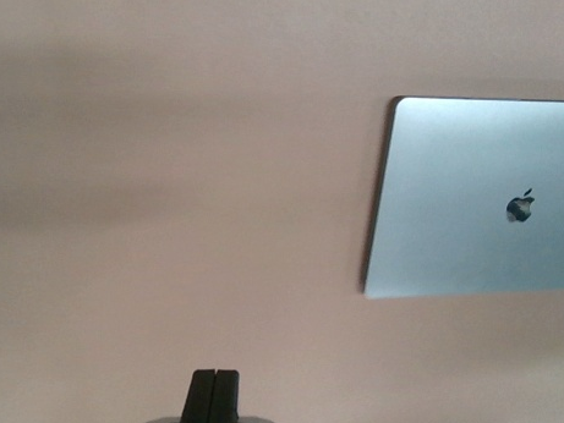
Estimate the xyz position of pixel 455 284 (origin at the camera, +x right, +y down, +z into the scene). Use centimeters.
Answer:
(18.9, 8.0, 53.3)

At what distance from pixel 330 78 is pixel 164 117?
0.483 feet

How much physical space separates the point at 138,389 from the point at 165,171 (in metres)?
0.25

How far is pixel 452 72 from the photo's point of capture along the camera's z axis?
0.44 m

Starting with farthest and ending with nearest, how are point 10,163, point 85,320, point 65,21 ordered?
1. point 85,320
2. point 10,163
3. point 65,21

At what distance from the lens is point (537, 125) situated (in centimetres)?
47.5

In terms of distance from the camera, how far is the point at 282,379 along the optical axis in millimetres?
541

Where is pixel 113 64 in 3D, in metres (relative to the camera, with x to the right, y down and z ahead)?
(-0.135, -0.118, 0.371)

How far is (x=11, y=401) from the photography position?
0.48m

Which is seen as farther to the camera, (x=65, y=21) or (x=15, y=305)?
(x=15, y=305)

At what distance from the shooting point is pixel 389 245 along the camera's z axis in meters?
0.49

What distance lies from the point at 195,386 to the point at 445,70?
0.39 meters

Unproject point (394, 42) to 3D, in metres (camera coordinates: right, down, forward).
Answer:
(0.096, -0.145, 0.416)

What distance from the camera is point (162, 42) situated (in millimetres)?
373

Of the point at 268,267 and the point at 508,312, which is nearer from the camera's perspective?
the point at 268,267

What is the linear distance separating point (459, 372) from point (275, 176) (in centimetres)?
35.9

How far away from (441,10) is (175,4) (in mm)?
223

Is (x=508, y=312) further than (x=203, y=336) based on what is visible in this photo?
Yes

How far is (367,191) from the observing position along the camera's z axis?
0.47m

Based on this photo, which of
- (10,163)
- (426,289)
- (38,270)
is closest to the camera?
(10,163)

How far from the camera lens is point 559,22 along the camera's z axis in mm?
442

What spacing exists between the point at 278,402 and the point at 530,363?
1.070 feet

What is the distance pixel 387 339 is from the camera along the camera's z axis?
55.1cm
